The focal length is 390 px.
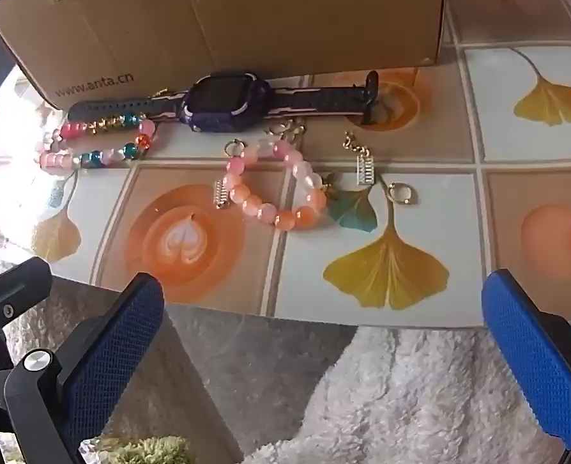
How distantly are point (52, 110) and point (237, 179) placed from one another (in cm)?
20.6

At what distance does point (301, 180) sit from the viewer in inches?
7.57

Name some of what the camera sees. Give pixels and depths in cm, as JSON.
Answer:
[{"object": "bench", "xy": [555, 146], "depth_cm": 16.7}]

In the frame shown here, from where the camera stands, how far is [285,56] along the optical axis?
0.698ft

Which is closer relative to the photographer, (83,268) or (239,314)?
(239,314)

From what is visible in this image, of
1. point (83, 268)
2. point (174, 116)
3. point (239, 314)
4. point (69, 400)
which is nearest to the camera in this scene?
point (69, 400)

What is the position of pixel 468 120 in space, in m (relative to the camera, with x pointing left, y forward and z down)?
(-0.099, 0.190, -0.058)

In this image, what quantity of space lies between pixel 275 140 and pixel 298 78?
50 mm

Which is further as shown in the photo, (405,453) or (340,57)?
(340,57)

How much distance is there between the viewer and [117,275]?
191 mm

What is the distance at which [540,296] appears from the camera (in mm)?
142

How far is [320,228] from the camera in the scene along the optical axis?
18.1cm

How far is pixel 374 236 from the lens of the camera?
0.173 meters

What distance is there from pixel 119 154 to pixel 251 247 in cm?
11.1

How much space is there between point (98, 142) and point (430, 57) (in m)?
0.225

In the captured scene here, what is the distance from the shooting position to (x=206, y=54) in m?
0.215

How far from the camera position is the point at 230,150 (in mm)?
214

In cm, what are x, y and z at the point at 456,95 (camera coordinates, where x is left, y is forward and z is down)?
(-9.7, 19.8, -7.6)
